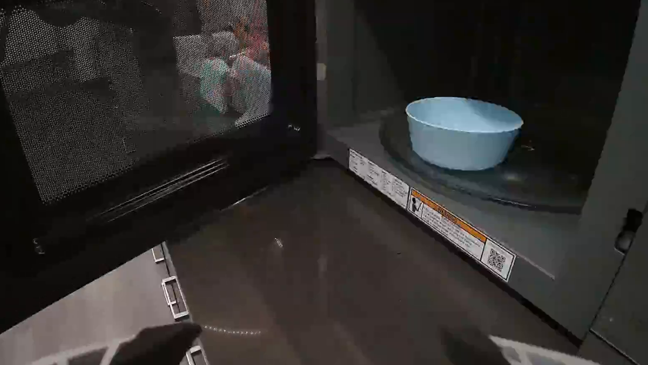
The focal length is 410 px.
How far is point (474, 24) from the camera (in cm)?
58.6
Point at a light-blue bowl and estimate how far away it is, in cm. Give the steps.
Location: (459, 134)
Edge pixels: (408, 127), (513, 140)
Size in the image = sqrt((513 - 408)^2 + (140 - 127)^2) = 106 px
Actual size: about 10.2 cm
Depth = focal length * actual size / size in the image = 410 * 10.2 / 106 = 39.5 cm
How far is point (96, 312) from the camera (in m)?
1.509
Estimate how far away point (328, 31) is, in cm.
48.0
